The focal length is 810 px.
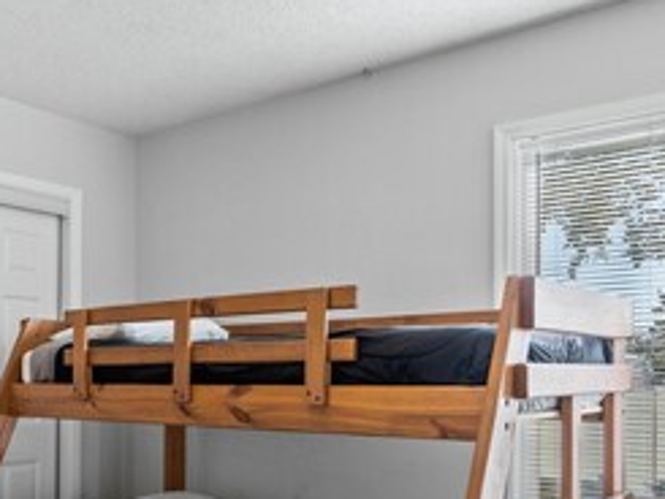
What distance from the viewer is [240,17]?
9.57ft

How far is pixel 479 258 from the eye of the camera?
10.3ft

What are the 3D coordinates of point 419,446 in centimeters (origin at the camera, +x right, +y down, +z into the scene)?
(32, 76, 315)

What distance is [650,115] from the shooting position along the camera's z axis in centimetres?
292

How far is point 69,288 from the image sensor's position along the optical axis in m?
3.74

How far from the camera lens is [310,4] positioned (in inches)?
112

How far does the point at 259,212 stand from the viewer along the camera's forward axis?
12.2 feet

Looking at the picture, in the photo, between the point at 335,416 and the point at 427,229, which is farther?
the point at 427,229

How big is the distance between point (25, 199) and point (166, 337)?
140 cm

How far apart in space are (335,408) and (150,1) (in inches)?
60.7

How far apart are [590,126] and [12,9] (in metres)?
1.97

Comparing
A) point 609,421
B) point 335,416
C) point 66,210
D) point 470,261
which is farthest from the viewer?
point 66,210

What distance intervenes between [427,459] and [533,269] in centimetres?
79

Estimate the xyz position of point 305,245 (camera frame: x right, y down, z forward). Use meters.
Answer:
(-0.13, -0.01, 3.57)

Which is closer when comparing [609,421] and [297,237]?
[609,421]

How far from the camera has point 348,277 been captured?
11.3ft

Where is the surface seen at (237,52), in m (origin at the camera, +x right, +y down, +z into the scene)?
(-0.38, -0.73, 3.22)

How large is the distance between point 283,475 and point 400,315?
92cm

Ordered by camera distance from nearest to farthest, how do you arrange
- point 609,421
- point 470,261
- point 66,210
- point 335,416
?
point 335,416 < point 609,421 < point 470,261 < point 66,210

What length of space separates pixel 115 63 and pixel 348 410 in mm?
1919

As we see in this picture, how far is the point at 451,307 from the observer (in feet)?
10.3

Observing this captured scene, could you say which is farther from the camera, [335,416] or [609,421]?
[609,421]

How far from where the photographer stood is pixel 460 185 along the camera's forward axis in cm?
323
